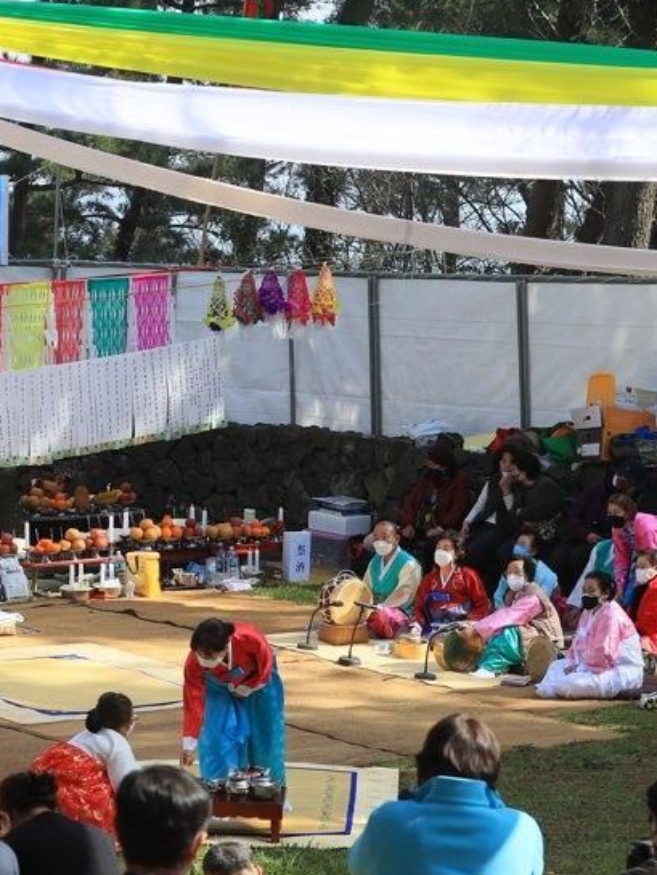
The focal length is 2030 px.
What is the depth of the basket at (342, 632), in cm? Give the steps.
Endpoints: (318, 634), (367, 634)
Physical size ≈ 32.9 cm
Apparent size = 367 - 318 = 49 px
Depth = focal length · physical size / apparent size = 2030 · 32.9 / 49 = 1363.0 cm
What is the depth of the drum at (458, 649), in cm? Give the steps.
Endpoints: (433, 646), (484, 646)
Physical size ≈ 32.0 cm
Apparent size = 484 - 433 = 51 px
Depth = focal length · physical size / apparent size = 2030 · 32.0 / 51 = 1273.7 cm
